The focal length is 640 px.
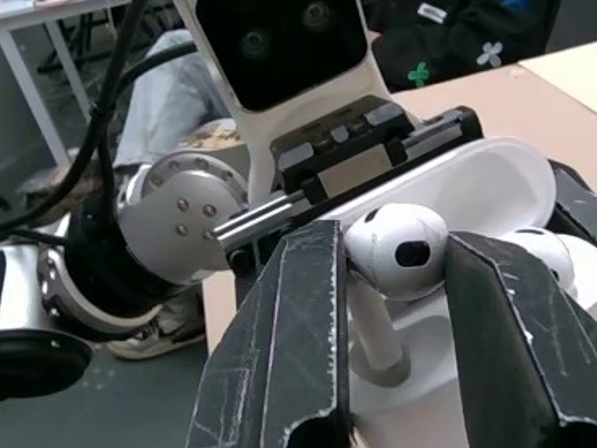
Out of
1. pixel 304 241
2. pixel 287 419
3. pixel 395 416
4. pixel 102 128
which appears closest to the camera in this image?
pixel 287 419

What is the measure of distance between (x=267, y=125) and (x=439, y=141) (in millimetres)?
48

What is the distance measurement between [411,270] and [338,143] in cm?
6.5

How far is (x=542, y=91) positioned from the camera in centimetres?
65.9

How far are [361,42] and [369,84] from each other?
0.042 ft

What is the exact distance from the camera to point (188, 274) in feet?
0.973

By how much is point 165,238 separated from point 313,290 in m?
0.213

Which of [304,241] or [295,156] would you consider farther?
[295,156]

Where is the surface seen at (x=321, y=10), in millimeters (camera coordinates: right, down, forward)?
(6, -55, 163)

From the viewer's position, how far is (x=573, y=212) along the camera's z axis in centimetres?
12.8

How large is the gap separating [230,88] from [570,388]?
0.129 metres

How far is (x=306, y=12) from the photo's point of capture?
162mm

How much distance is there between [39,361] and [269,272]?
0.272m

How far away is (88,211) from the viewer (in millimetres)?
294

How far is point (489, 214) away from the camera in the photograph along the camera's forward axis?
11.5cm

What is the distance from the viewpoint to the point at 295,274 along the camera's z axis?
0.078 m

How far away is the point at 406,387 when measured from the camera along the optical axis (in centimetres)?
11.1

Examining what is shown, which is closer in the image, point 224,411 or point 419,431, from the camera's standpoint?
point 224,411

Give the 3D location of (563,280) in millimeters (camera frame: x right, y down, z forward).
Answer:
(47, 10, 109)

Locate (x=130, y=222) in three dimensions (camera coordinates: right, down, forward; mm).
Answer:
(-71, -1, 279)

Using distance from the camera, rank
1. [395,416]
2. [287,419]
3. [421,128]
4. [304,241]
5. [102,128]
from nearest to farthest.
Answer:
[287,419] < [304,241] < [395,416] < [421,128] < [102,128]

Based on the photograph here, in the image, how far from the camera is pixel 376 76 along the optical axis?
180 millimetres

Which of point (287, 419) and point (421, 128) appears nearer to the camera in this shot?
point (287, 419)
